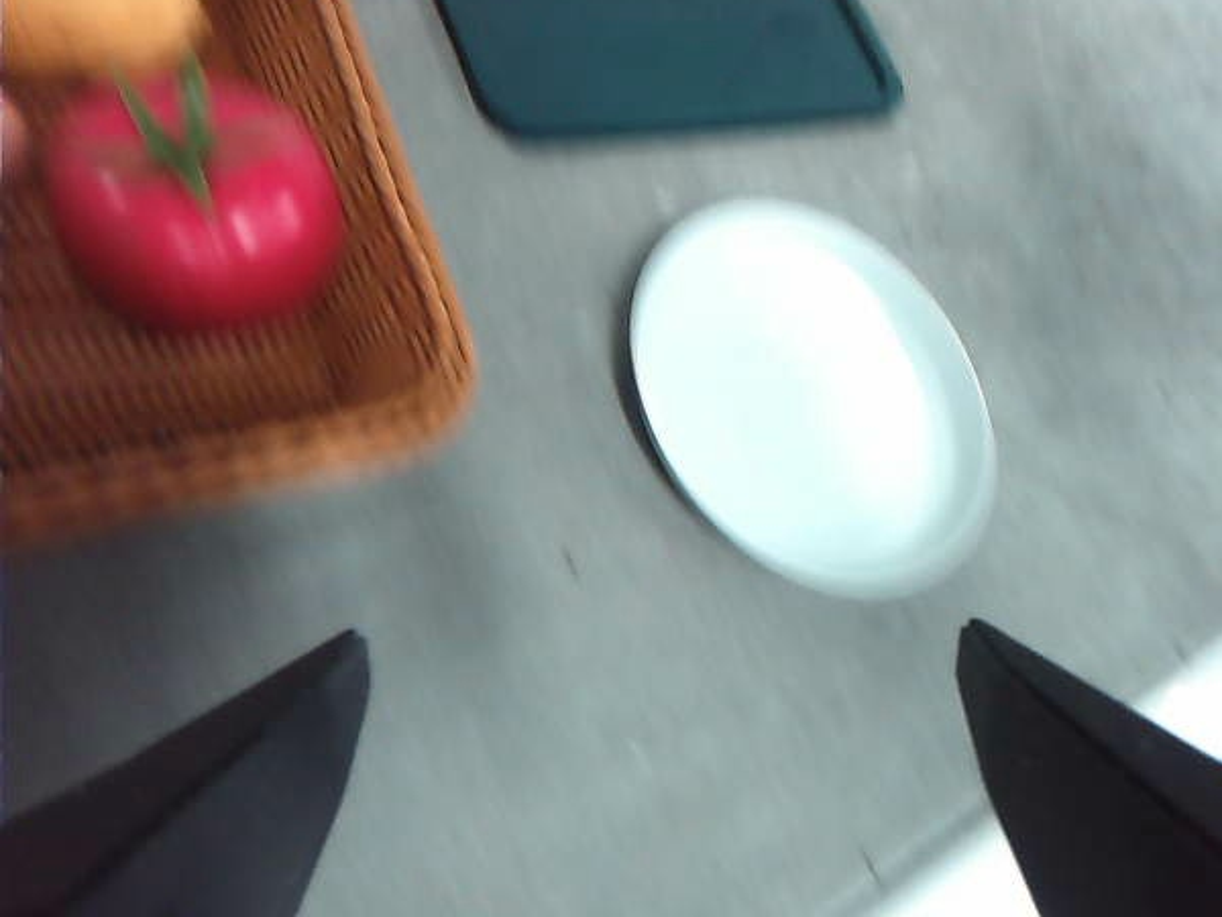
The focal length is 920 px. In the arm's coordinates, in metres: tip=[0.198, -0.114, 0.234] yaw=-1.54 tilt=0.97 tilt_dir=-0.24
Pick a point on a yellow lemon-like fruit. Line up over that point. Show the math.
Yellow lemon-like fruit: at (92, 5)
Going straight down, the gripper lands at: (435, 862)
Gap right in the image ≈ -0.151 m
Gap up in the image ≈ 0.233 m
Image right, in the arm's axes = (cos(yaw), sin(yaw)) = (cos(-1.54), sin(-1.54)) = (0.031, -1.000)
Image up, in the arm's axes = (-sin(yaw), cos(yaw)) = (1.000, 0.031)
Move = gap right × image right + gap up × image up = -0.151 × (0.031, -1.000) + 0.233 × (1.000, 0.031) = (0.228, 0.158) m
New position = tip + move = (0.198, -0.114) + (0.228, 0.158) = (0.426, 0.044) m
Distance to move = √(0.228² + 0.158²) = 0.277 m
Lined up to begin with (within 0.02 m)? 0.277 ≥ 0.02, so no
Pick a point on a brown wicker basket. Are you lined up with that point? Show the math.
Brown wicker basket: at (129, 422)
Going straight down, the gripper lands at: (435, 862)
Gap right in the image ≈ -0.117 m
Gap up in the image ≈ 0.123 m
Image right, in the arm's axes = (cos(yaw), sin(yaw)) = (cos(-1.54), sin(-1.54)) = (0.031, -1.000)
Image up, in the arm's axes = (-sin(yaw), cos(yaw)) = (1.000, 0.031)
Move = gap right × image right + gap up × image up = -0.117 × (0.031, -1.000) + 0.123 × (1.000, 0.031) = (0.119, 0.121) m
New position = tip + move = (0.198, -0.114) + (0.119, 0.121) = (0.317, 0.007) m
Distance to move = √(0.119² + 0.121²) = 0.170 m
Lined up (within 0.02 m)? 0.170 ≥ 0.02, so no
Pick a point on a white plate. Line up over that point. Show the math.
White plate: at (811, 396)
Going straight down, the gripper lands at: (435, 862)
Gap right in the image ≈ 0.146 m
Gap up in the image ≈ 0.202 m
Image right, in the arm's axes = (cos(yaw), sin(yaw)) = (cos(-1.54), sin(-1.54)) = (0.031, -1.000)
Image up, in the arm's axes = (-sin(yaw), cos(yaw)) = (1.000, 0.031)
Move = gap right × image right + gap up × image up = 0.146 × (0.031, -1.000) + 0.202 × (1.000, 0.031) = (0.207, -0.140) m
New position = tip + move = (0.198, -0.114) + (0.207, -0.140) = (0.405, -0.254) m
Distance to move = √(0.207² + (-0.140)²) = 0.250 m
Lined up to begin with (within 0.02 m)? 0.250 ≥ 0.02, so no
